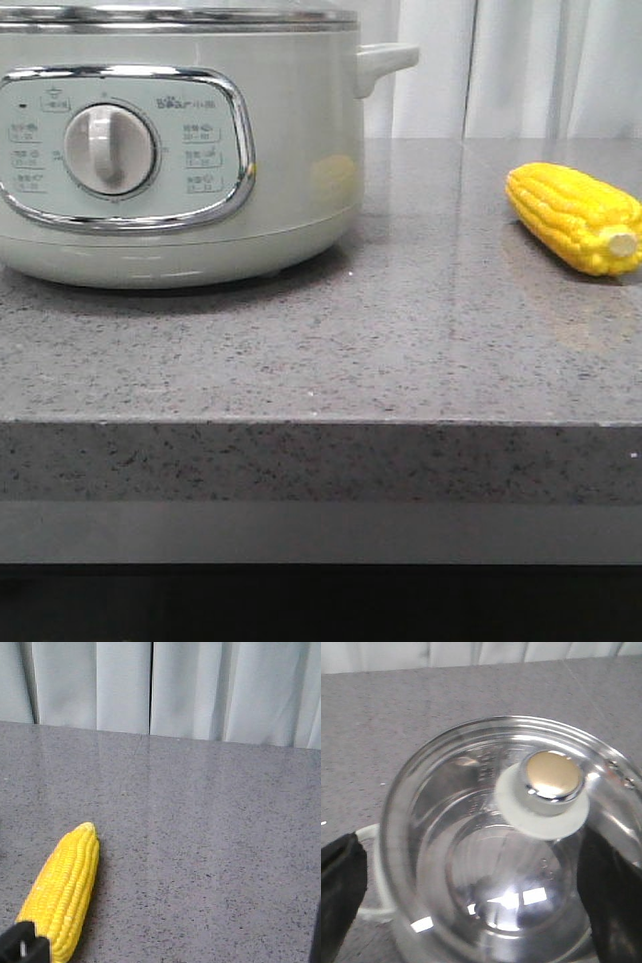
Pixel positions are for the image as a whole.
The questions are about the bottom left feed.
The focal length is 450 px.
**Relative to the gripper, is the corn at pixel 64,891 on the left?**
Yes

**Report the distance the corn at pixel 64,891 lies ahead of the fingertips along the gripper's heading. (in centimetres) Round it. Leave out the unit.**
23

